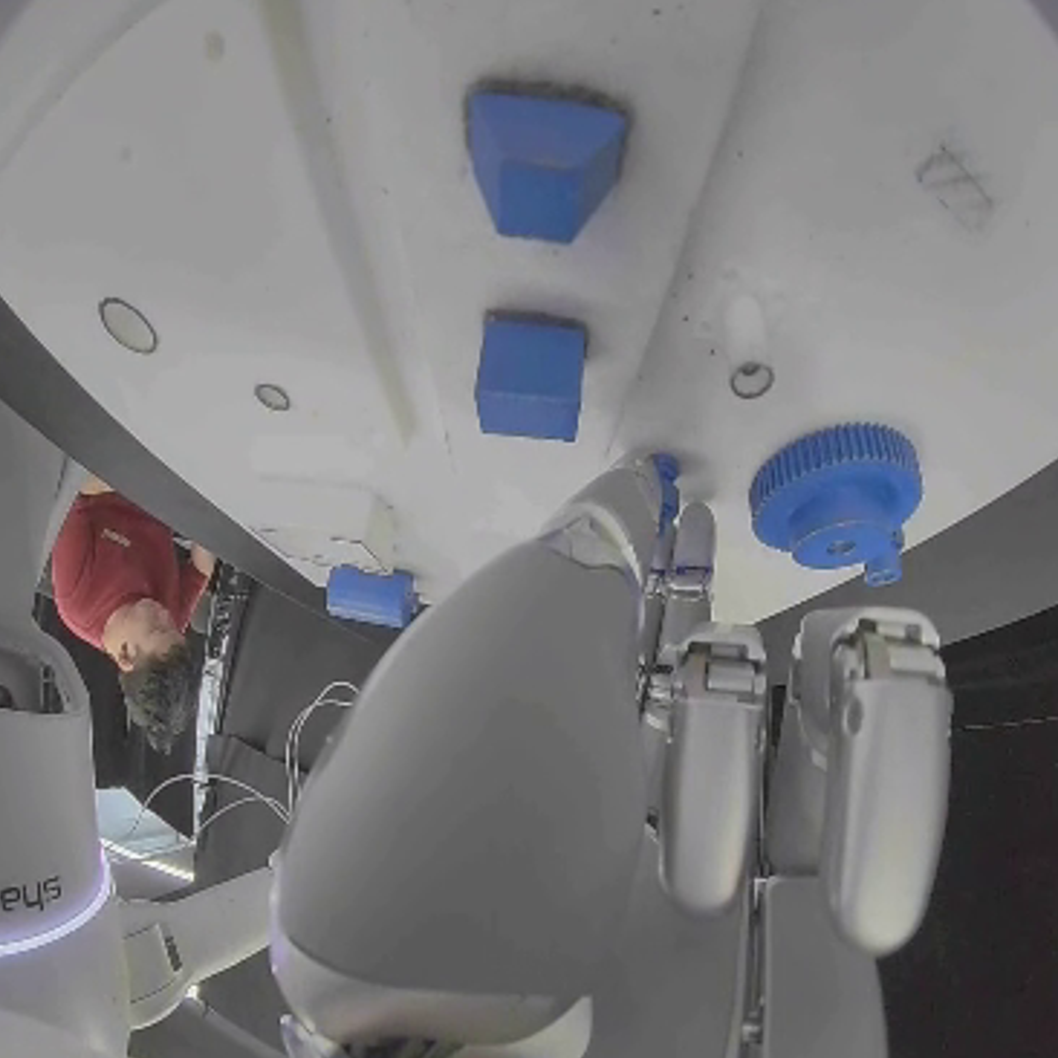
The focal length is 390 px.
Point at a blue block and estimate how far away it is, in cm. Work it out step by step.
Pixel: (530, 368)
Opposite edges: (478, 373), (582, 382)
Apparent size = √((582 − 478)² + (382 − 373)²) = 104 px
Actual size ≈ 2.1 cm
Depth = focal length × actual size ÷ apparent size = 390 × 2.1 ÷ 104 = 7.9 cm
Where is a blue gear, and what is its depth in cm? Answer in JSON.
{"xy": [833, 498], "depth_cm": 9.9}
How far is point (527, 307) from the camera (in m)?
0.074
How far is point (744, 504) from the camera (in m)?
0.143
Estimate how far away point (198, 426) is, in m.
0.117
